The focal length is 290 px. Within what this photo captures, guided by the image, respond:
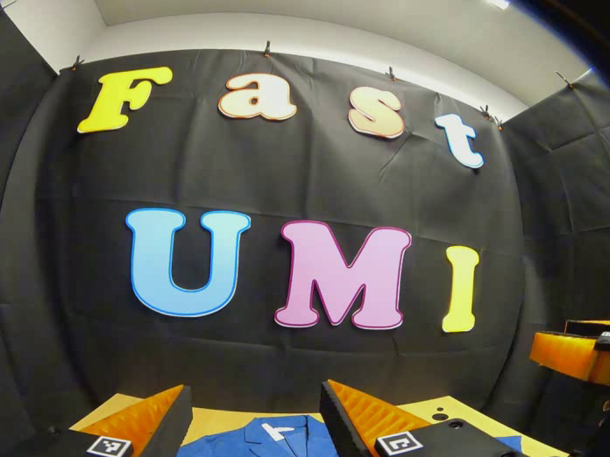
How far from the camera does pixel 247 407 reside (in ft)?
2.161

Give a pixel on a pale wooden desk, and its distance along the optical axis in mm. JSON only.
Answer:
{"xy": [225, 422], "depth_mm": 579}

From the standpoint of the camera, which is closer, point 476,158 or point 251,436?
point 251,436

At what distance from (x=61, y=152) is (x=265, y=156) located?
692mm

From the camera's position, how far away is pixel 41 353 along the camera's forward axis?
47.5 cm

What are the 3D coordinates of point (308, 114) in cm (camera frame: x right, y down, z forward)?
(2.5, -40.0, 80.0)

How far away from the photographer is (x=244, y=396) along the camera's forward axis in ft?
2.177

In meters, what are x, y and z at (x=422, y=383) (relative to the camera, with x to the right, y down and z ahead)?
(0.426, 0.553, 0.747)

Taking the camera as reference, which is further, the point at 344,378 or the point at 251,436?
the point at 344,378

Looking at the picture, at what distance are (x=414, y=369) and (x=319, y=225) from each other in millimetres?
599

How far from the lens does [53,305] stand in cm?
56.4

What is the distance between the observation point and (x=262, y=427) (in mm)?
554

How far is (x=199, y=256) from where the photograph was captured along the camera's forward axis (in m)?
0.695

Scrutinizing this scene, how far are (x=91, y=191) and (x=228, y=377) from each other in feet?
2.515

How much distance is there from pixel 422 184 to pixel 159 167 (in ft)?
2.574

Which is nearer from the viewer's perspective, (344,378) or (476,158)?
(344,378)

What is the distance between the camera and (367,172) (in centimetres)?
79.6

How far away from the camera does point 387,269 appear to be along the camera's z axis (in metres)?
0.757
